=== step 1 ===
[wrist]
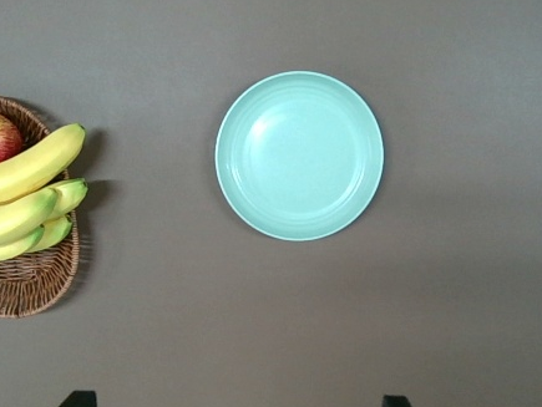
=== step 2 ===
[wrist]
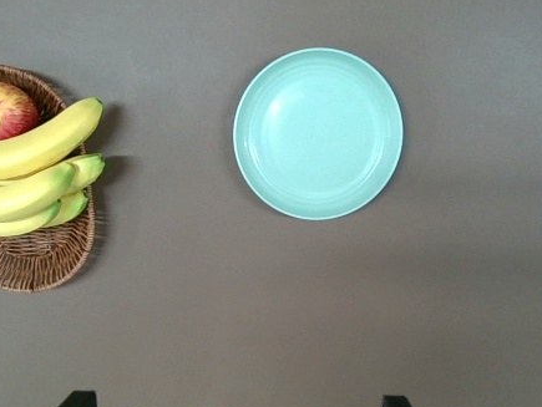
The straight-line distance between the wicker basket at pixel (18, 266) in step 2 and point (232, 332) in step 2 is 0.297 meters.
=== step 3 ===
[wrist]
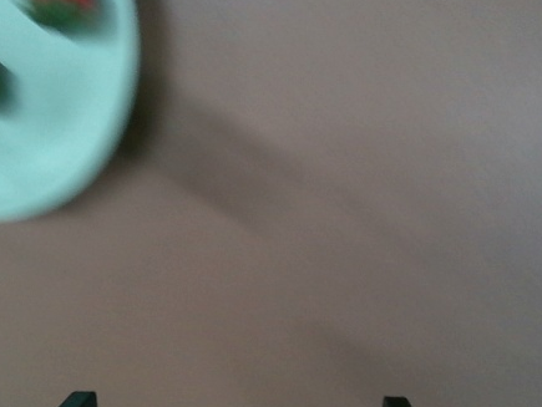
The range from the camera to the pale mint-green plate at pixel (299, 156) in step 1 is 0.598 meters.
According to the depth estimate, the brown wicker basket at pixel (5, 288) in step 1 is 0.627 meters from the camera.
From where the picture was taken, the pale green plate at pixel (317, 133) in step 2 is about 0.596 meters away.
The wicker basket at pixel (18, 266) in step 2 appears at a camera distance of 0.628 meters.
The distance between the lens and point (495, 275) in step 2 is 0.626 meters.
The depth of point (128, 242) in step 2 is 0.633 meters.
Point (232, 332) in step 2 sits 0.652 meters from the camera.
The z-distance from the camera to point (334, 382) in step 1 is 0.645 meters.
